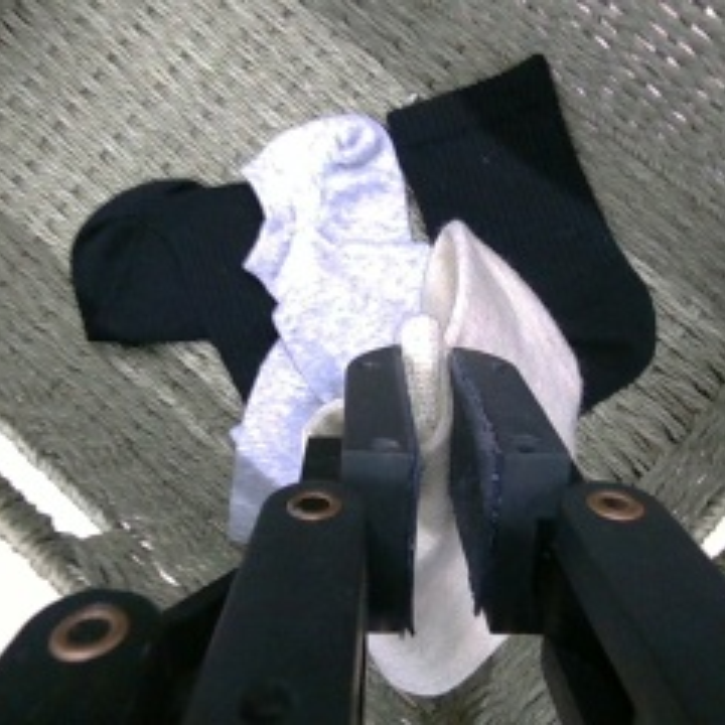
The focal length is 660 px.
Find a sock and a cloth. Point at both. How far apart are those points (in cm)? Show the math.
Sock: pixel (481, 137), depth: about 28.5 cm
Cloth: pixel (333, 261), depth: about 27.5 cm
Difference across the image: about 8.5 cm
Depth difference = 28.5 - 27.5 = 1.0 cm
Total distance = sqrt(difference across the image^2 + depth difference^2) = sqrt(8.5^2 + 1.0^2) = 8.6 cm
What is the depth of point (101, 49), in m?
0.312
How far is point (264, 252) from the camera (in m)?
0.275
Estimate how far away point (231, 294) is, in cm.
28.4
